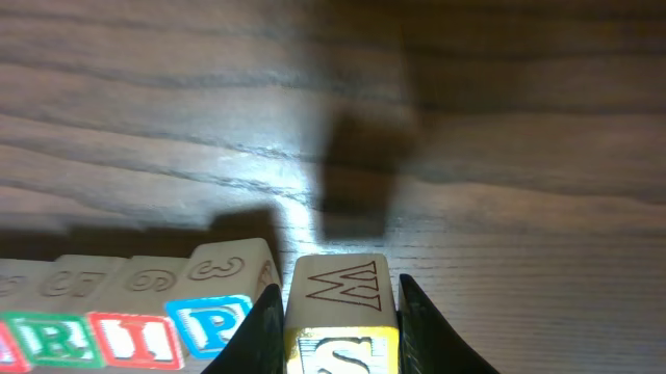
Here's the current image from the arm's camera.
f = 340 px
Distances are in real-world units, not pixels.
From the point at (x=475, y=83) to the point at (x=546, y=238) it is 71 mm.
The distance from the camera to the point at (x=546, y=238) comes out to 131 mm.
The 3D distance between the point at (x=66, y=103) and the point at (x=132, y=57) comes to 30 mm.
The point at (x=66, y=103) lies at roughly 112 mm from the camera.
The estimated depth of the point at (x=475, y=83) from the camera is 105 mm.
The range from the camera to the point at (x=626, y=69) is 101 mm.
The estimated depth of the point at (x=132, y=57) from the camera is 104 mm.
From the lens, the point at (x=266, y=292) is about 86 mm away.
